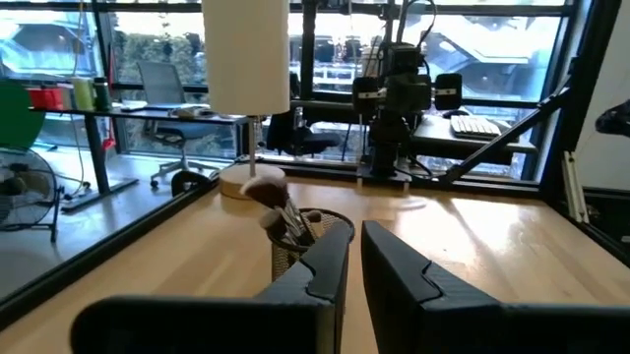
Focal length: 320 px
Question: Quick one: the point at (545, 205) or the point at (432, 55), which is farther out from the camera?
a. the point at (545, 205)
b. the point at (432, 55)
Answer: b. the point at (432, 55)

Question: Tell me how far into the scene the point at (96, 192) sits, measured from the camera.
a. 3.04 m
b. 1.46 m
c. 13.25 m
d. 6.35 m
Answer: a. 3.04 m

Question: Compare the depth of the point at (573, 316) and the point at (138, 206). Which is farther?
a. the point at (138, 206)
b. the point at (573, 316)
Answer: a. the point at (138, 206)

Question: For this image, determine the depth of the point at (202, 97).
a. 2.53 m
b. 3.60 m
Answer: b. 3.60 m

